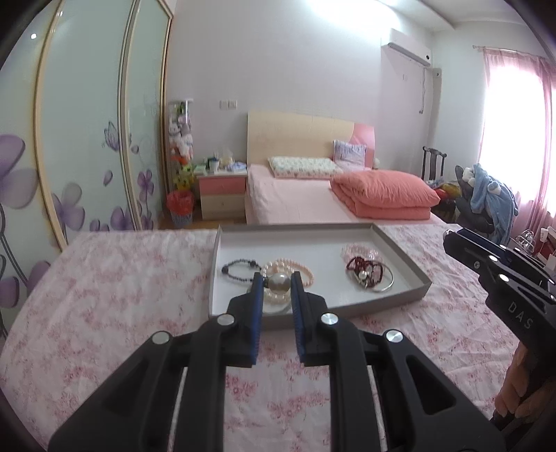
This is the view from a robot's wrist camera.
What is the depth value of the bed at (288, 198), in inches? 56 inches
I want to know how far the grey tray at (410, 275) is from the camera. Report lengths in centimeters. 31 centimeters
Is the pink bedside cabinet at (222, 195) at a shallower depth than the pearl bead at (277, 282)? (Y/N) N
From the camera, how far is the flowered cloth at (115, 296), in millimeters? 242 millimeters
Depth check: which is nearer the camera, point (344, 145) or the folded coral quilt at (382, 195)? the folded coral quilt at (382, 195)
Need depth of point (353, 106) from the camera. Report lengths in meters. 2.09 meters
